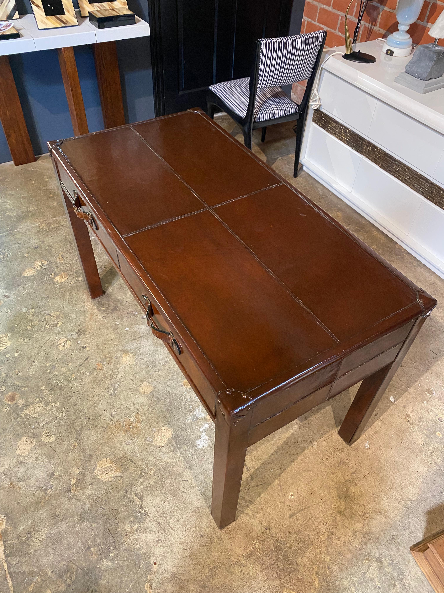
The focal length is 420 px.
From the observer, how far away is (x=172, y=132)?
1762 mm

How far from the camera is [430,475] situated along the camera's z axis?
1546 mm

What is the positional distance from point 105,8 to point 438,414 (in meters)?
2.72

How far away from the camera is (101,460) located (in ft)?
5.07

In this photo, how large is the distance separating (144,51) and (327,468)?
109 inches

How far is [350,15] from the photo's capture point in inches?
107

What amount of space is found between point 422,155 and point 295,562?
75.1 inches

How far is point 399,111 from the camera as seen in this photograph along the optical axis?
2.15 metres

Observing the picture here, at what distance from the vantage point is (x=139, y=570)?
1307mm

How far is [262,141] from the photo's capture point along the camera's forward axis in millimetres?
3223

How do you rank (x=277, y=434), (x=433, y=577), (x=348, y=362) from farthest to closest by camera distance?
(x=277, y=434)
(x=433, y=577)
(x=348, y=362)

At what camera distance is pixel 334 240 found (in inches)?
52.1

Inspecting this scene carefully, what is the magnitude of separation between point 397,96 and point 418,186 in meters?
0.47

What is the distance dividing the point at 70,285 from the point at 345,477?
155 centimetres

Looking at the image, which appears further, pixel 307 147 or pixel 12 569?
pixel 307 147

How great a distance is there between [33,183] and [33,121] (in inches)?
16.7

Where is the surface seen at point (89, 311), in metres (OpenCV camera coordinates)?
(-0.64, 0.07, 2.04)

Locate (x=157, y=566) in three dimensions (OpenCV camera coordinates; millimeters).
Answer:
(-200, 839, 1315)

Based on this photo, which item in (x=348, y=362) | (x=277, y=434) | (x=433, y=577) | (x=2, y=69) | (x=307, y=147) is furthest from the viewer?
(x=307, y=147)

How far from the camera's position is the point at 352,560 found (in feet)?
4.40

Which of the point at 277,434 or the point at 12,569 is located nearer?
the point at 12,569

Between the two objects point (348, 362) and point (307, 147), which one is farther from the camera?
point (307, 147)

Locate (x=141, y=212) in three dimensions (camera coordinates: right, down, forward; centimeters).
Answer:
(-26, -27, 138)
